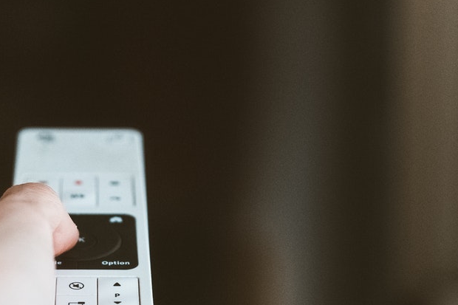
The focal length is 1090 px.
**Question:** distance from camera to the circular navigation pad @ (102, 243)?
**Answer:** 36.2 centimetres

